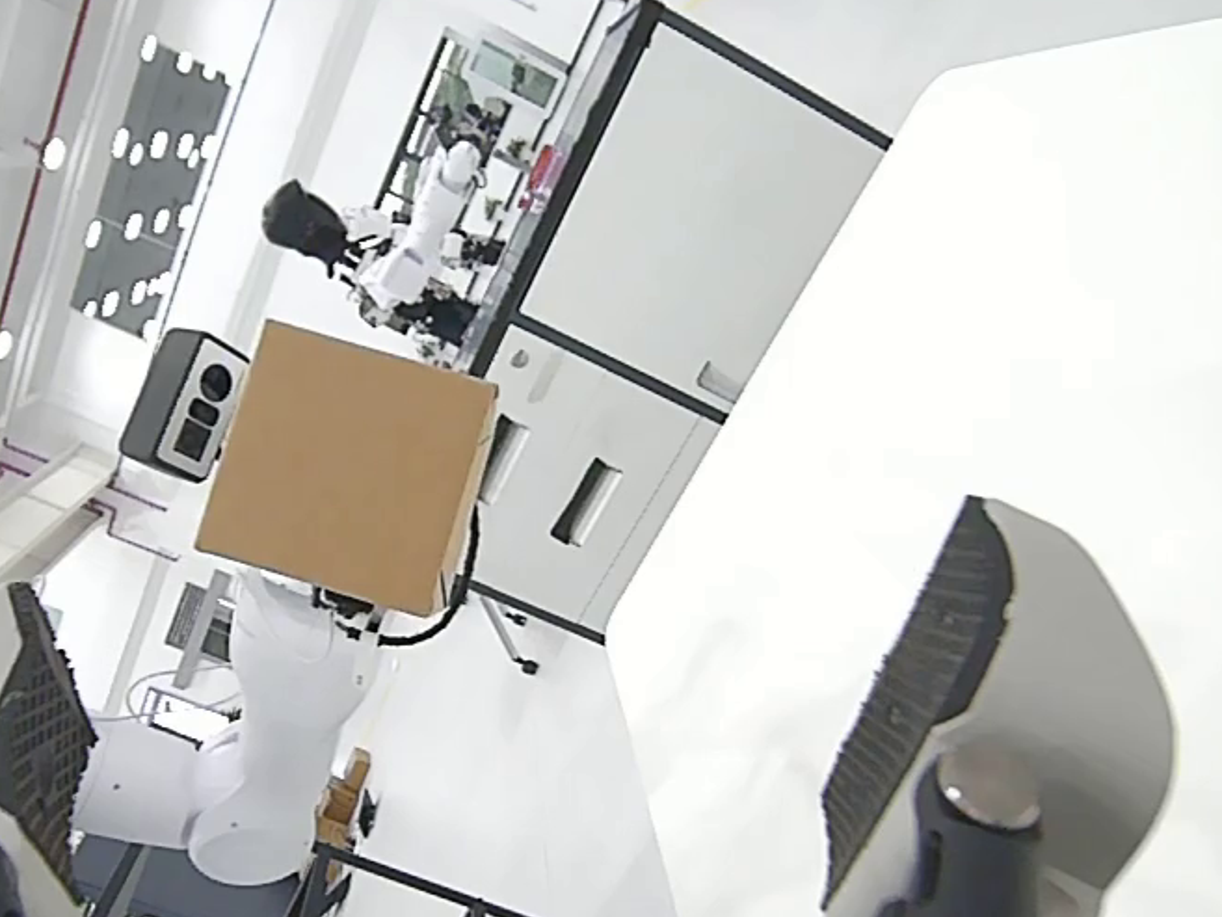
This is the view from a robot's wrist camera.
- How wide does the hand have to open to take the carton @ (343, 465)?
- It's about 3.3 in across.
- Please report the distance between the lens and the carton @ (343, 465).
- About 11.4 in.
